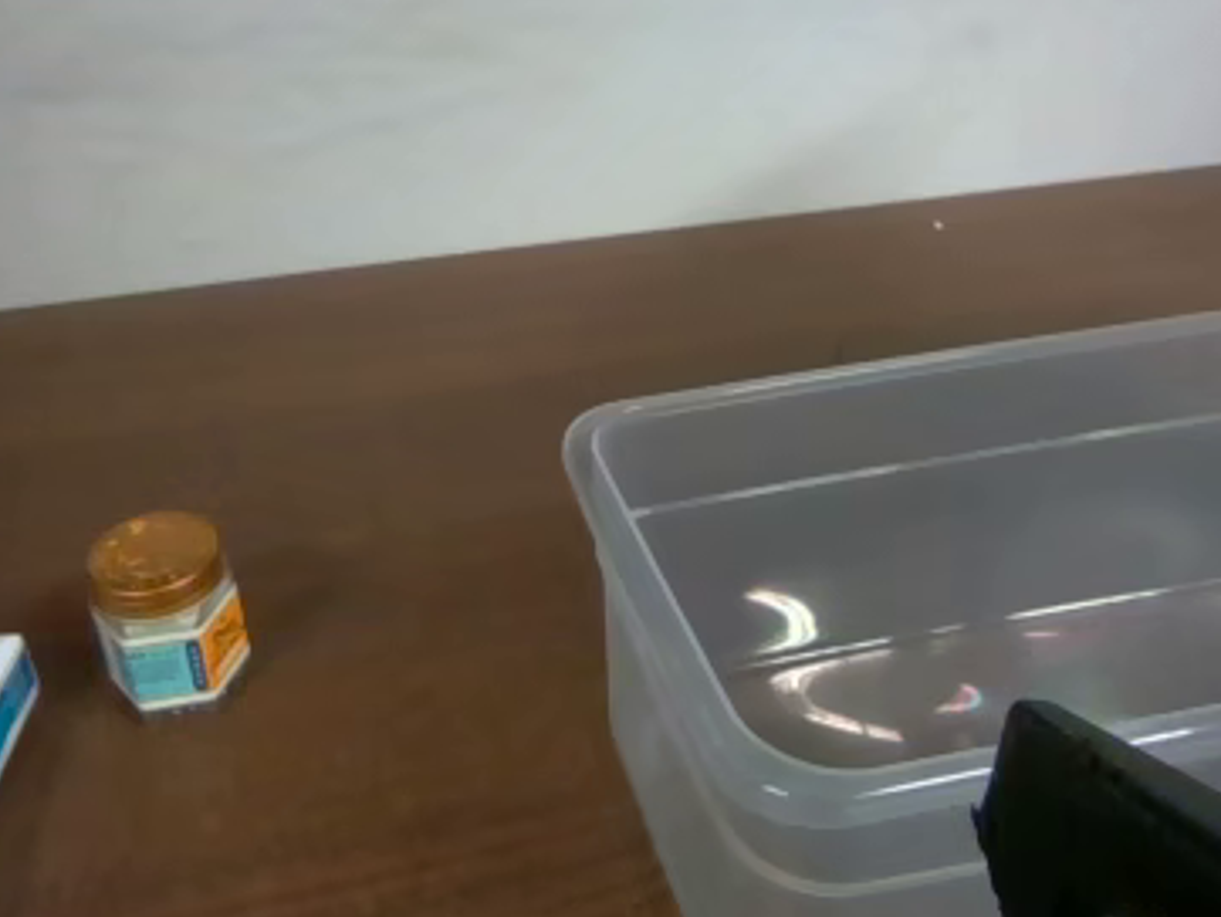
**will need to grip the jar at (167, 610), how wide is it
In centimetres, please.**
approximately 4.1 centimetres

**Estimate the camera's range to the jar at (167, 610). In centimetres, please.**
approximately 31.8 centimetres

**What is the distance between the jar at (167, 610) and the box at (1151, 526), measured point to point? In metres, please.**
approximately 0.298 metres

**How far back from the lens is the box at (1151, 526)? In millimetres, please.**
approximately 335 millimetres

